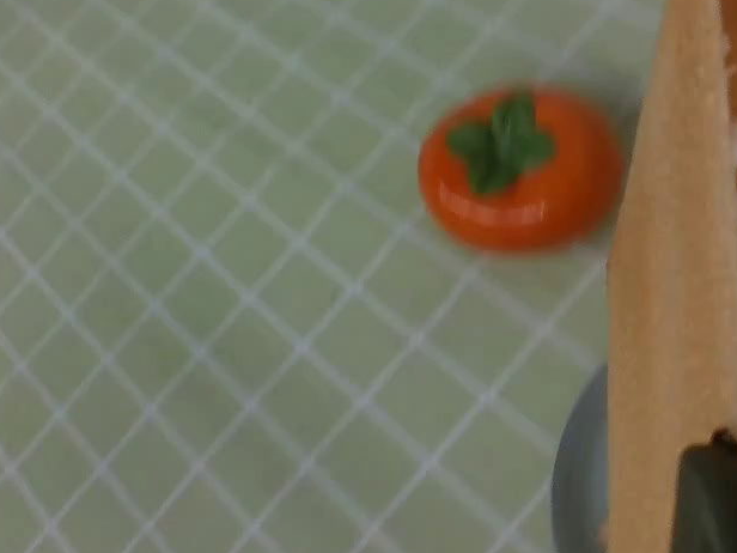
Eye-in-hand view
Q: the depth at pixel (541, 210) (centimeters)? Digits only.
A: 47.3
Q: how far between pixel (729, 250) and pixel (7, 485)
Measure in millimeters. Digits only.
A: 547
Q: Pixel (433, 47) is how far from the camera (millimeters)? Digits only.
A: 616
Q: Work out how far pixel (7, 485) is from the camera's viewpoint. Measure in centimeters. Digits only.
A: 60.0
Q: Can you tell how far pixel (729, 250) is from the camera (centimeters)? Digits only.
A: 12.2
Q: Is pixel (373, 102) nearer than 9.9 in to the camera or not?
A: no
